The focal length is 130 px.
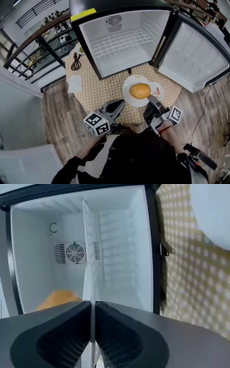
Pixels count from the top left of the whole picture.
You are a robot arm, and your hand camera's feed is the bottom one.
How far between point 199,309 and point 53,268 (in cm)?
54.9

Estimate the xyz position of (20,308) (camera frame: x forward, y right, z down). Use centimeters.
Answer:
(36.9, -31.2, 12.7)

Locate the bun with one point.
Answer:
[56, 299]

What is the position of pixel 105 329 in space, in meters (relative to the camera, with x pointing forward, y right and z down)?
(0.097, -0.007, 0.041)

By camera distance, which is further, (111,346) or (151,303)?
(151,303)

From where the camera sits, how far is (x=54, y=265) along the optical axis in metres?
0.543

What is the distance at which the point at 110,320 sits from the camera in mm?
90

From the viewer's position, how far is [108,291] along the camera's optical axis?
21.69 inches

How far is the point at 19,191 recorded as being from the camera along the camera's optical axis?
21.0 cm

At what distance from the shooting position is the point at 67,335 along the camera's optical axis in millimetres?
77

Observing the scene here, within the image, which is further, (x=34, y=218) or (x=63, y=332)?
(x=34, y=218)

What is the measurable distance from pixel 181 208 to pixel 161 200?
9.3 centimetres

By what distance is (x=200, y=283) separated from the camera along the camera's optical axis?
23.3 centimetres

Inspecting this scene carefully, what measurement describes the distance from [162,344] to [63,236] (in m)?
0.546

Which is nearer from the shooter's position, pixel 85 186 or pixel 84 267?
pixel 85 186

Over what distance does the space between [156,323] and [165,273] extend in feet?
1.056

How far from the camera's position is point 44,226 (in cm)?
46.2

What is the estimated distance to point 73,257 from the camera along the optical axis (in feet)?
1.735
